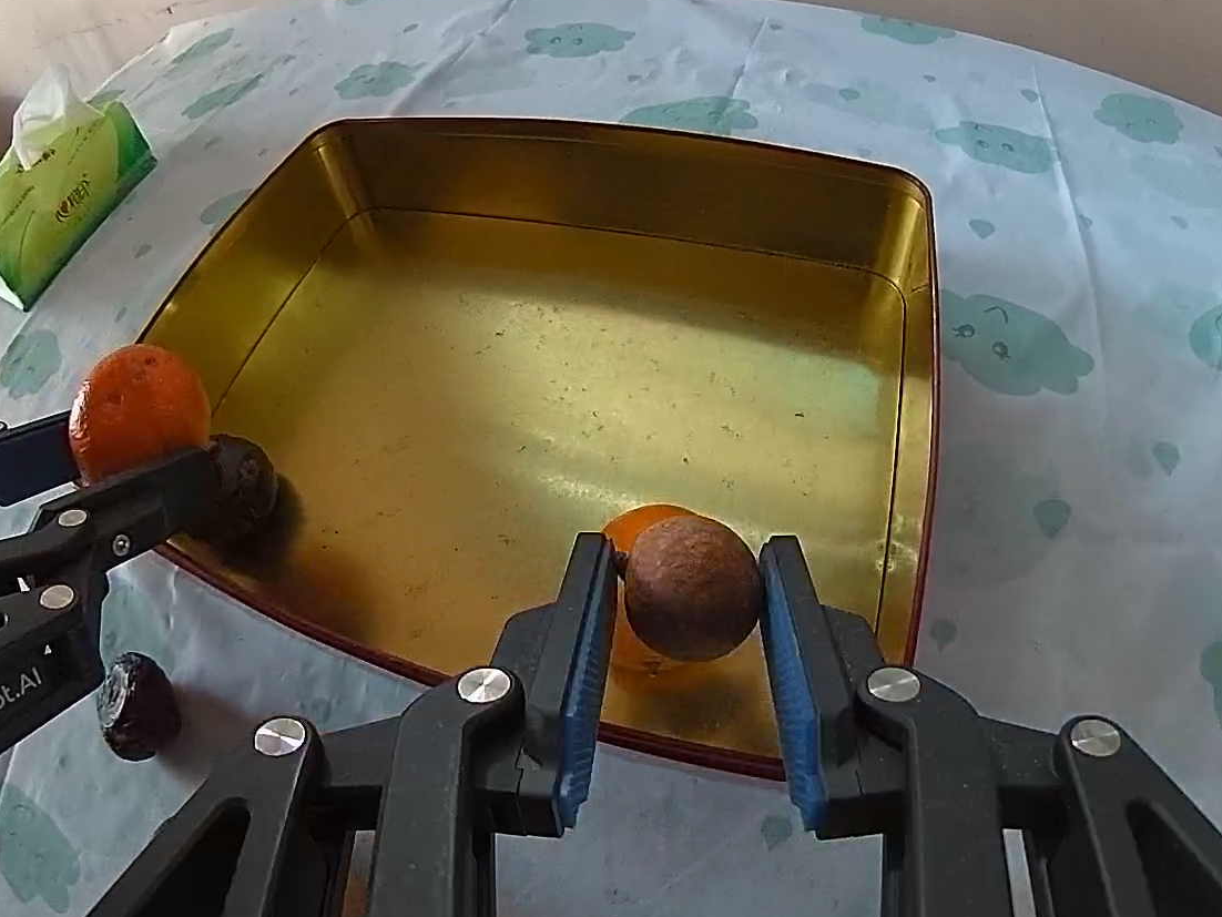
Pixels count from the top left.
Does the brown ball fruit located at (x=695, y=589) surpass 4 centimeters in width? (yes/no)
no
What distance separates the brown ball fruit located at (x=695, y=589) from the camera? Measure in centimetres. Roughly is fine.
10 centimeters
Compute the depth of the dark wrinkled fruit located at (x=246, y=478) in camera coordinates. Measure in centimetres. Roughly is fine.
18 centimeters
